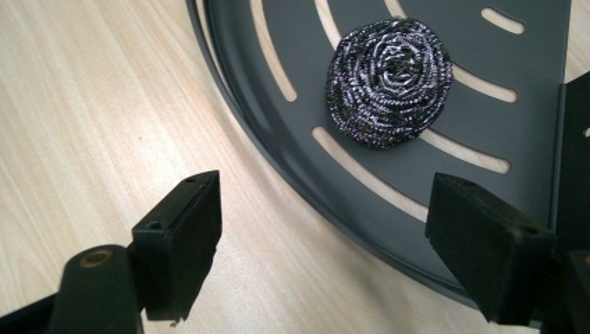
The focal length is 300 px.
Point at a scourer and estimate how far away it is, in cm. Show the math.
Pixel: (388, 80)
Endpoints: (327, 106), (449, 58)
Apparent size = sqrt((449 - 327)^2 + (106 - 58)^2) = 131 px
Physical size ≈ 6.0 cm
Distance from the camera = focal length * physical size / apparent size = 300 * 6.0 / 131 = 13.7 cm
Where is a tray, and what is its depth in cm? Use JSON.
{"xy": [487, 118], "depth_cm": 16.7}
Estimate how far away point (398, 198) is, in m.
0.17
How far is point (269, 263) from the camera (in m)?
0.17
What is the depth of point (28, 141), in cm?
19.7
